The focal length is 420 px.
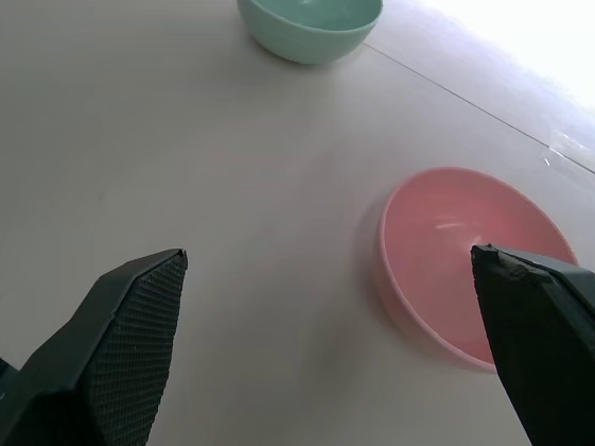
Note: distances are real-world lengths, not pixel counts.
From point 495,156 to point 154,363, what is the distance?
394 mm

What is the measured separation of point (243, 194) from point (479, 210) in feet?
0.576

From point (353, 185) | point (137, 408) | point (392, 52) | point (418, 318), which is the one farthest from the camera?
point (392, 52)

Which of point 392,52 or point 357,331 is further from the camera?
point 392,52

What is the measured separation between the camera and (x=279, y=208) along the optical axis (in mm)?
293

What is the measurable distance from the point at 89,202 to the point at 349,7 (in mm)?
295

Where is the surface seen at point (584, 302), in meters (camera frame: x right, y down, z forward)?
(0.046, 0.013, 0.067)

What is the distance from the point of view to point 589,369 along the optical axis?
0.062m

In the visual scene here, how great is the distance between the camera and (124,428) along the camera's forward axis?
0.222ft

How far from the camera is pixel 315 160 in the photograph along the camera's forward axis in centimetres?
32.6

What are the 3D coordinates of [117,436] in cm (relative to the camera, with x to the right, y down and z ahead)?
(-2.8, 3.4, 6.5)

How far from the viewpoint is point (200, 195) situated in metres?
0.283

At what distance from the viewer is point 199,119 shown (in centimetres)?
31.8

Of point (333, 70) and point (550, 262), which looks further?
point (333, 70)

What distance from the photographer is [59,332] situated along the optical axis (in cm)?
6.7

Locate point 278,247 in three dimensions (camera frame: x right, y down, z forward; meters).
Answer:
(-0.013, 0.016, 0.277)

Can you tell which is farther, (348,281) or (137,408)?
(348,281)

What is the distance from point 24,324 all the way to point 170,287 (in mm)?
171

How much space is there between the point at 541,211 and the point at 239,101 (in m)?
0.242

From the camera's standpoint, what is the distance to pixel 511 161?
400mm

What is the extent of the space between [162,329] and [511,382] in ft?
0.229

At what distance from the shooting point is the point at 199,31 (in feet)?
1.212

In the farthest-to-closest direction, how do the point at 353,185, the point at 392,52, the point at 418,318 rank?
1. the point at 392,52
2. the point at 353,185
3. the point at 418,318
